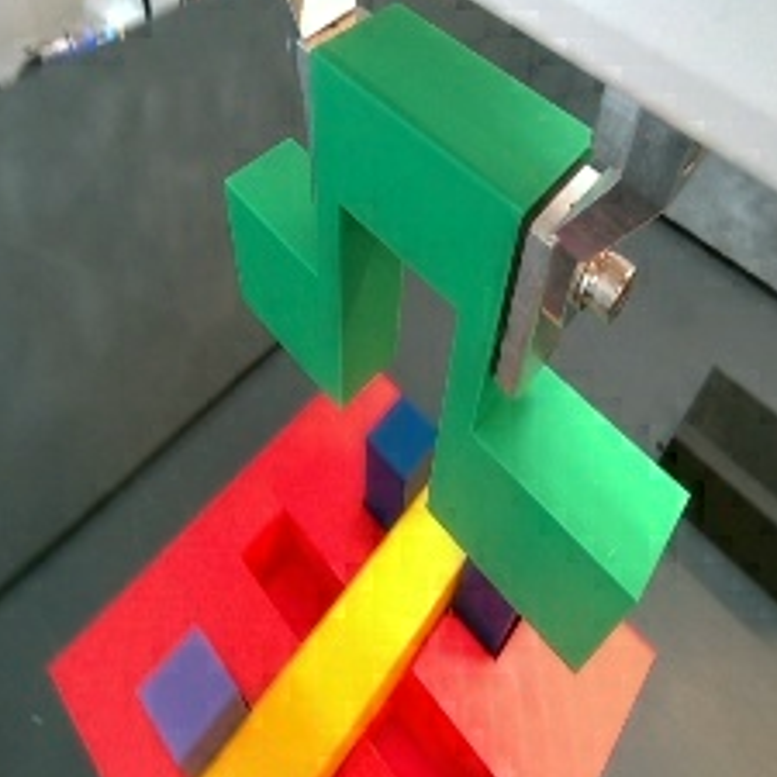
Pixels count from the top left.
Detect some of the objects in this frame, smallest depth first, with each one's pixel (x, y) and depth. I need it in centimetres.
purple block: [191, 699]; 22.3 cm
blue block: [481, 609]; 27.9 cm
blue block: [402, 447]; 28.6 cm

